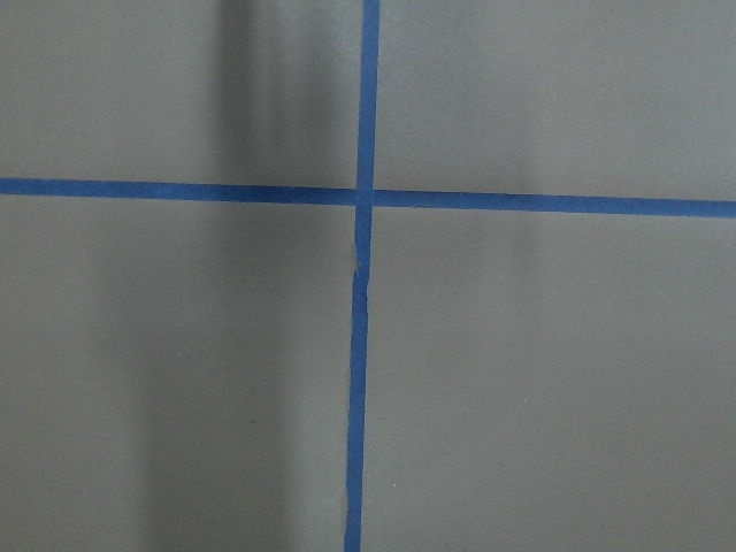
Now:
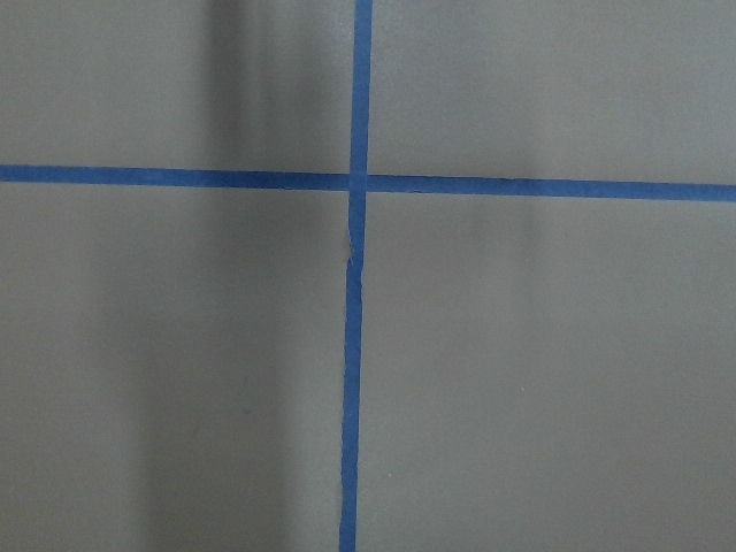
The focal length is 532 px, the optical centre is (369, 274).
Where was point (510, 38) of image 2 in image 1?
[513, 57]
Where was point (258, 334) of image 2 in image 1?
[265, 345]
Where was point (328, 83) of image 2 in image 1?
[335, 100]
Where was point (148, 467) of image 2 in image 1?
[156, 476]
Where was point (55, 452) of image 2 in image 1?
[64, 461]
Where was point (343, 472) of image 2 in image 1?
[348, 481]
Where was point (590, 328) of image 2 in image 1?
[591, 340]
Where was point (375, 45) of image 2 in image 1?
[381, 63]
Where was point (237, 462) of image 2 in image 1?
[244, 472]
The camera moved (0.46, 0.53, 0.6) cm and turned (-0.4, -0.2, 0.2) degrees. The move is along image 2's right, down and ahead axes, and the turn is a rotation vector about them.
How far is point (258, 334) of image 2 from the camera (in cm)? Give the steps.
Same point in image 1: (265, 345)
Lens distortion: small
With the camera's turn undone = (265, 345) rotated by (0.4, 0.2, -0.2) degrees = (267, 342)
Parallax in x = 267 - 258 = 9 px, too small to triangulate
Depth by eye ≈ 31.5 cm
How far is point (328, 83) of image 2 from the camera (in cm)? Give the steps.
Same point in image 1: (335, 100)
Lens distortion: small
With the camera's turn undone = (335, 100) rotated by (0.4, 0.2, -0.2) degrees = (336, 96)
Parallax in y = 96 - 83 = 13 px
Pixels from centre = 96 - 274 = -178 px
Depth = (focal length * move down - pixels from centre * move ahead) / parallax = (532 * 0.53 - (-178) * 0.6) / 13 = (281.96 - (-106.8)) / 13 = 388.76 / 13 = 29.9 cm
